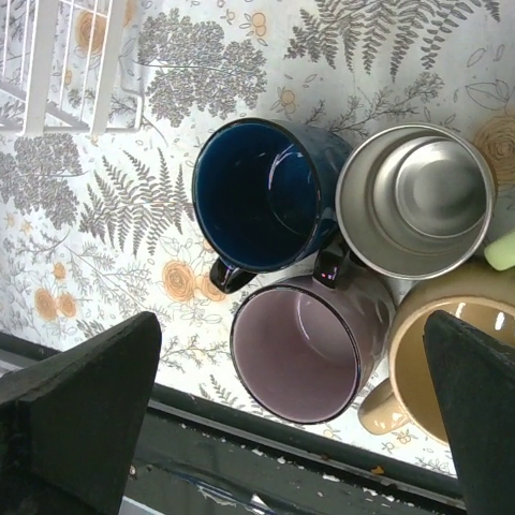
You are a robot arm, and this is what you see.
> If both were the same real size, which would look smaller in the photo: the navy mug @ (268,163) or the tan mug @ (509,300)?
the navy mug
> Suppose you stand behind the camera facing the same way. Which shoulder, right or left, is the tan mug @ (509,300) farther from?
left
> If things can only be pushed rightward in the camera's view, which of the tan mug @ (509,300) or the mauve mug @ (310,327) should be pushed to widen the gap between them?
the tan mug
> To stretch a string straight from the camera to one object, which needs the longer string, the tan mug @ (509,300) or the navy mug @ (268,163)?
the navy mug
